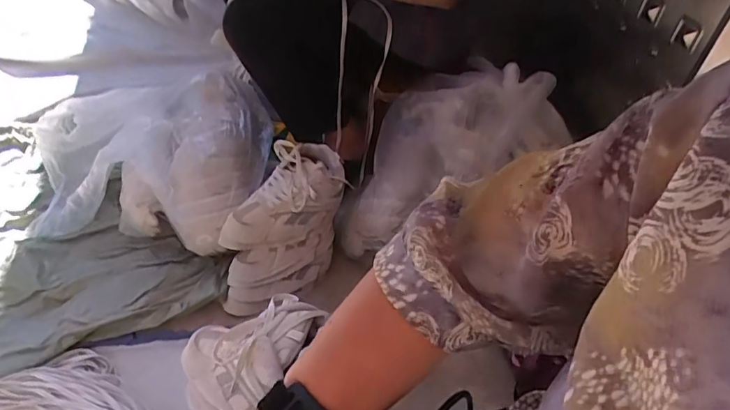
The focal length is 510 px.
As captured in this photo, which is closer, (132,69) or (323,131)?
(323,131)

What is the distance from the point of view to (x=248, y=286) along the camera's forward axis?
97.1 cm

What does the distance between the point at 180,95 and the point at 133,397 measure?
2.097ft

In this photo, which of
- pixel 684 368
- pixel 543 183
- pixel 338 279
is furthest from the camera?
pixel 338 279

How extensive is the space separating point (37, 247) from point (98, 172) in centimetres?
20.5

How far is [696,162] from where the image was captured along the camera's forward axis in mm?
183

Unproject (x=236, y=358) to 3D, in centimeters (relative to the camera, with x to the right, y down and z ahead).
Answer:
(-14.7, 17.5, 58.6)

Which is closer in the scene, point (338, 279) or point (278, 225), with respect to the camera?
point (278, 225)

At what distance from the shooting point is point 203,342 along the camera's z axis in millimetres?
647

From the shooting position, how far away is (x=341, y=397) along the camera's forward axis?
290 millimetres

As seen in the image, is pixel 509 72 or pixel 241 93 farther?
pixel 241 93

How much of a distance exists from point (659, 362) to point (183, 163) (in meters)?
0.97

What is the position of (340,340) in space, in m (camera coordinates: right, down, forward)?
(-0.014, 0.079, 0.297)

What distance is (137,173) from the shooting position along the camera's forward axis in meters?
1.06

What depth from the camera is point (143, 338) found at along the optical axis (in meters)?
0.95

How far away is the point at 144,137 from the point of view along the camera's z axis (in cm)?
102.9

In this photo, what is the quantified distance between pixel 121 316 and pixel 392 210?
1.818 ft

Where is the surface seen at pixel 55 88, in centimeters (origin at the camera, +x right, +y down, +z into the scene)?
(-98.5, -37.0, 162.9)

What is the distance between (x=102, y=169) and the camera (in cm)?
101.8

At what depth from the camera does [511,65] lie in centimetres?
98.6

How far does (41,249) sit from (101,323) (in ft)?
0.80

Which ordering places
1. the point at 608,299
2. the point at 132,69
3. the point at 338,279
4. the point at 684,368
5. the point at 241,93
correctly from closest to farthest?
the point at 684,368 → the point at 608,299 → the point at 338,279 → the point at 241,93 → the point at 132,69

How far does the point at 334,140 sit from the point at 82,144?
1.913 ft
